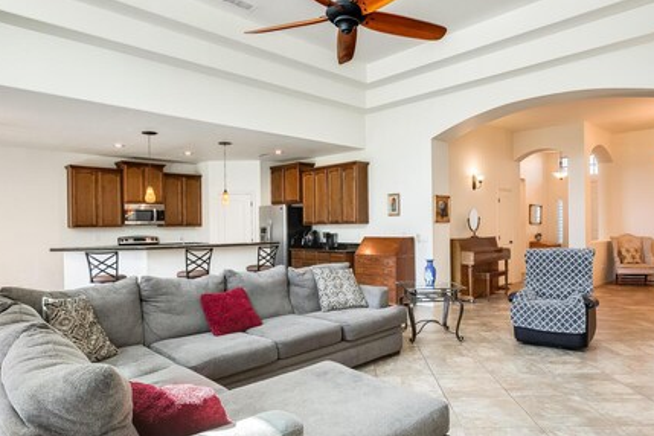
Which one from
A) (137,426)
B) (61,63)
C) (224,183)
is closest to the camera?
(137,426)

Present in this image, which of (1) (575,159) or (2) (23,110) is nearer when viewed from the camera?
(2) (23,110)

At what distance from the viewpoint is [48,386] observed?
3.98 feet

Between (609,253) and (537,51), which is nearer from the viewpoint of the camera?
(537,51)

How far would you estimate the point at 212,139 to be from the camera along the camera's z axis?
264 inches

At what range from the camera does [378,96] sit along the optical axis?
6.98 metres

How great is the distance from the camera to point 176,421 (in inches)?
56.6

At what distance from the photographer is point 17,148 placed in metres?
7.48

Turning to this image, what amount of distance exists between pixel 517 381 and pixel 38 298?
12.1 feet

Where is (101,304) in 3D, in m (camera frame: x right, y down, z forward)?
(-1.66, 0.64, 3.26)

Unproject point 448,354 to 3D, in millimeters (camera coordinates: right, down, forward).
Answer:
(1231, 1370, 4156)

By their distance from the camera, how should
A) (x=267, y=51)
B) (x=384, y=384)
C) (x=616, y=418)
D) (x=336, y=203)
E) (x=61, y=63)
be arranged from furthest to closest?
(x=336, y=203), (x=267, y=51), (x=61, y=63), (x=616, y=418), (x=384, y=384)

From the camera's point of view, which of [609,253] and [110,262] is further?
[609,253]

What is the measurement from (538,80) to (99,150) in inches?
278

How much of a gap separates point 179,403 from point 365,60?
238 inches

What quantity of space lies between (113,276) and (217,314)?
306 centimetres

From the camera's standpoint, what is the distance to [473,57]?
18.5ft

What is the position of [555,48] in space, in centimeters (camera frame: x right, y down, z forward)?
(271, -200, 486)

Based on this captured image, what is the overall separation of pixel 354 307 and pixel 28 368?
3101mm

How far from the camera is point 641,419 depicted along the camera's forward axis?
2.67 metres

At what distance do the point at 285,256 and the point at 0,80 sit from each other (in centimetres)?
544

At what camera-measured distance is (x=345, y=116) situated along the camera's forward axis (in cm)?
721

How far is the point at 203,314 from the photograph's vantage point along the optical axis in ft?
11.8
